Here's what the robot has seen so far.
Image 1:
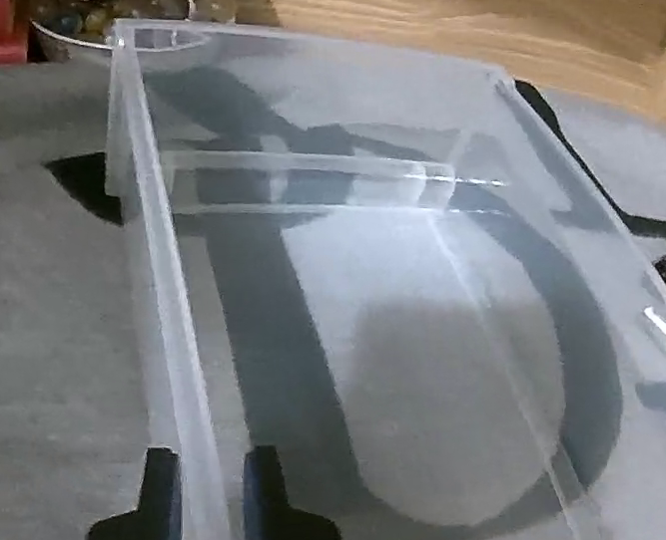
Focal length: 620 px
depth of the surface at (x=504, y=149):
25.4 cm
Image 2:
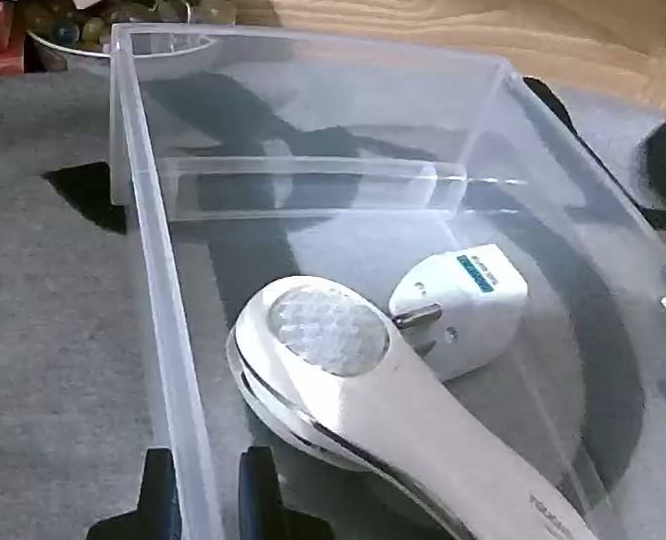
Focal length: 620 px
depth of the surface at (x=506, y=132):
24.9 cm
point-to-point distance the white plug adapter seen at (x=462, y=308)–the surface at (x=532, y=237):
7.2 cm
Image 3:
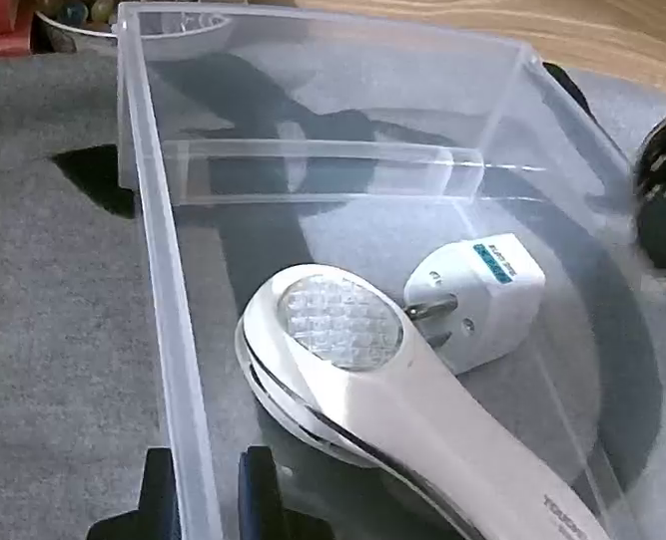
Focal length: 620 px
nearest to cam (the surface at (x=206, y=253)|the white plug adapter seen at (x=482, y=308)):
The white plug adapter seen at (x=482, y=308)
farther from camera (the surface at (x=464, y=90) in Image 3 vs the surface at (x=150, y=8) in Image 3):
The surface at (x=464, y=90) in Image 3
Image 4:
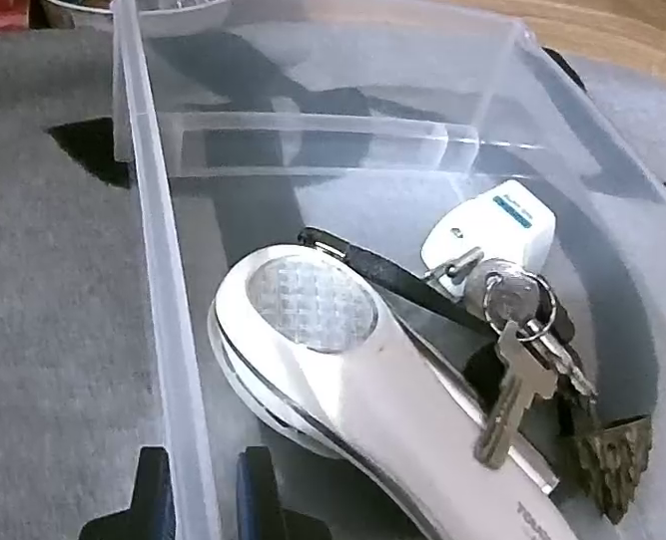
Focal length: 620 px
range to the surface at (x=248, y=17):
19.8 cm
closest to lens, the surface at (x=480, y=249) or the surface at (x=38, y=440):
The surface at (x=38, y=440)
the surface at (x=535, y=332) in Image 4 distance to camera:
18.5 cm
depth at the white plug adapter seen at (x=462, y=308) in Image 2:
18.9 cm
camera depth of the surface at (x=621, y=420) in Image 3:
21.1 cm
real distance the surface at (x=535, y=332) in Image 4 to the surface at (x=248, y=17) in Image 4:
14.0 cm
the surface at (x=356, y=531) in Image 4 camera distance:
15.3 cm
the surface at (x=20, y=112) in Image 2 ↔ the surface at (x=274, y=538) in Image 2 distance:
21.5 cm
